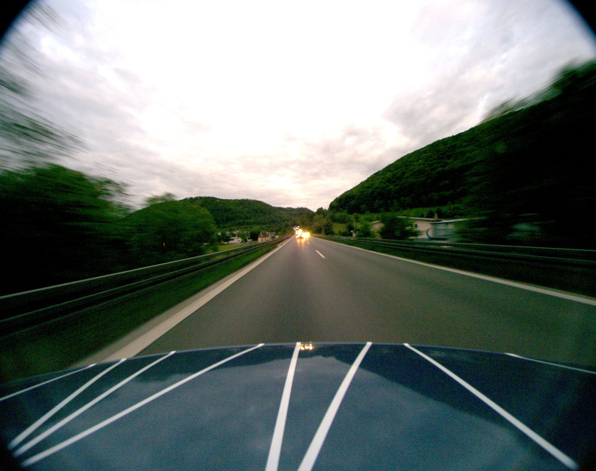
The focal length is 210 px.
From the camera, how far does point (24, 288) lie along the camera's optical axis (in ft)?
52.2

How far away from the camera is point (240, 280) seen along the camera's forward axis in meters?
8.18

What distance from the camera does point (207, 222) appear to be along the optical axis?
20.6 m

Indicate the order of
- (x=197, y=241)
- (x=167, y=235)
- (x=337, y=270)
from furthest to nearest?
1. (x=197, y=241)
2. (x=167, y=235)
3. (x=337, y=270)

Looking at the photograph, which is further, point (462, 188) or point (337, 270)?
point (462, 188)

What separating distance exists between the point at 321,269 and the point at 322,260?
3.31m

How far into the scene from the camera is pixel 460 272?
809 cm

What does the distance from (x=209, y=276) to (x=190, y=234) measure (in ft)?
41.5

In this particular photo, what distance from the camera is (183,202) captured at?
21820 mm

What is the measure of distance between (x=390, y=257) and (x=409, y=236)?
12.6 metres

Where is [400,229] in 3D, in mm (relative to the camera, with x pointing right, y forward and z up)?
(10571, 21777, 904)

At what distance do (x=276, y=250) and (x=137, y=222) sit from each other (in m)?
13.7

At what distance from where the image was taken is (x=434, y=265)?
958 centimetres

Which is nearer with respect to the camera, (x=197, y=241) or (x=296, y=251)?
(x=296, y=251)

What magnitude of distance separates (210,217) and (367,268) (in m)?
16.6

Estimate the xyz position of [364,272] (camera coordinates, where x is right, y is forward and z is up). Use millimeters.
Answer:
(2777, 8851, -1463)

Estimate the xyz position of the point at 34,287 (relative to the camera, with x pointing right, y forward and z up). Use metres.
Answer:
(-20.14, 15.90, -3.78)

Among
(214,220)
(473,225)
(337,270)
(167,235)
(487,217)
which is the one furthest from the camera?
(214,220)

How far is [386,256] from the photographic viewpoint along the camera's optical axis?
47.9 feet

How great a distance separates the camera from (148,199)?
67.5 ft

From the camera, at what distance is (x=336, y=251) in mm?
19491

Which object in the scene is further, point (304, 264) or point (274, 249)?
point (274, 249)

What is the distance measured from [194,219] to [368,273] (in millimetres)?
18411
